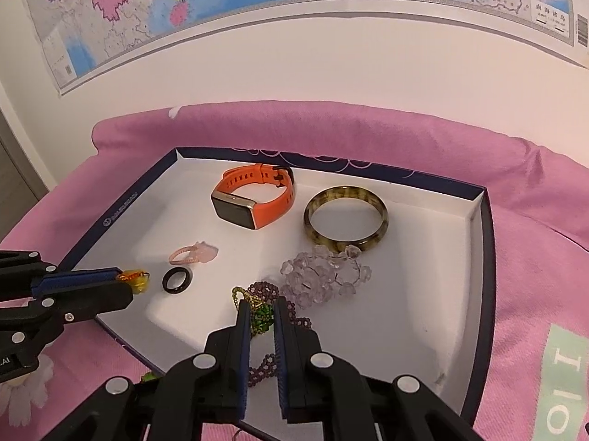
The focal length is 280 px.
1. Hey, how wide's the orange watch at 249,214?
around 6.4cm
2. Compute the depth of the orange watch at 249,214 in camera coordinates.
around 20.4cm
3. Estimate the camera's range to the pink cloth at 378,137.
around 23.5cm
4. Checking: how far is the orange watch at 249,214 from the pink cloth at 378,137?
around 14.5cm
